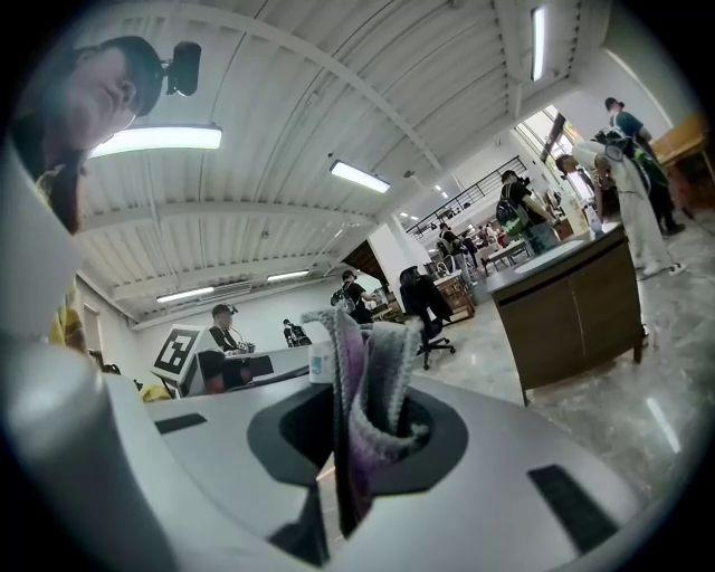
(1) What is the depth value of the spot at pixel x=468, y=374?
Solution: The camera is 1.242 meters from the spot at pixel x=468, y=374.
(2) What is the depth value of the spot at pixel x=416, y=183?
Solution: The camera is 3.134 meters from the spot at pixel x=416, y=183.
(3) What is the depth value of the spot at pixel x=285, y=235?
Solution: The camera is 3.063 meters from the spot at pixel x=285, y=235.
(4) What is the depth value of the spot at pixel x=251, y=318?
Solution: The camera is 4.022 meters from the spot at pixel x=251, y=318.
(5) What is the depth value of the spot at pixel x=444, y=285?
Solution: The camera is 3.028 meters from the spot at pixel x=444, y=285.
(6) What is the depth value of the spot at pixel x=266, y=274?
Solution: The camera is 3.979 meters from the spot at pixel x=266, y=274.
